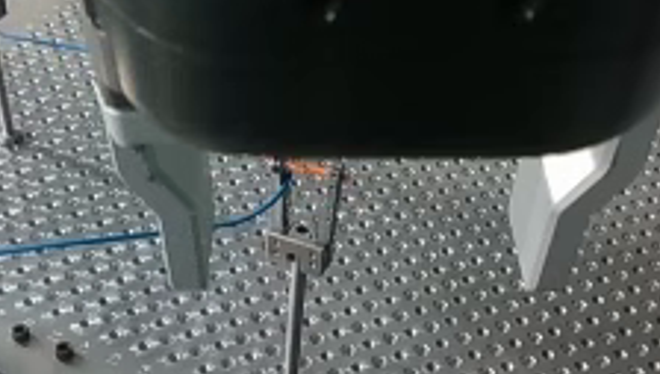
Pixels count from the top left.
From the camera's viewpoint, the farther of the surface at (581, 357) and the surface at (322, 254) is the surface at (581, 357).
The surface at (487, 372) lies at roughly 0.528 m from the camera.
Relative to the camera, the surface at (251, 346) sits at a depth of 0.528 m.
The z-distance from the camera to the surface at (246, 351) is 0.525 m.
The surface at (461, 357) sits 0.534 m from the camera.
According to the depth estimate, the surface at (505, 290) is 0.581 m from the camera.
